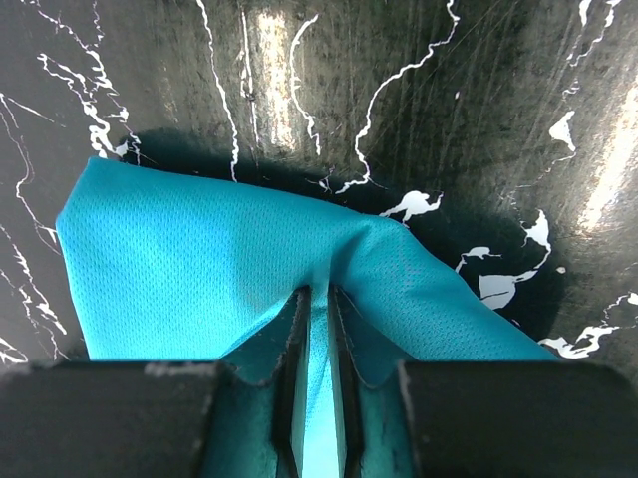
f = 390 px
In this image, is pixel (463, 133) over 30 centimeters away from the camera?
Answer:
No
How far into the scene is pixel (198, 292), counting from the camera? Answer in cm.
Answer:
14.0 centimeters
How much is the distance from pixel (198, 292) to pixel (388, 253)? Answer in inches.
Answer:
2.7 inches
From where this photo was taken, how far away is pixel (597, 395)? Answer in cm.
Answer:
3.2 centimeters
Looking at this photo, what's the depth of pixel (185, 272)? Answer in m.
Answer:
0.137 meters
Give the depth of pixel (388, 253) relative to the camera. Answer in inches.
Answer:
5.2 inches
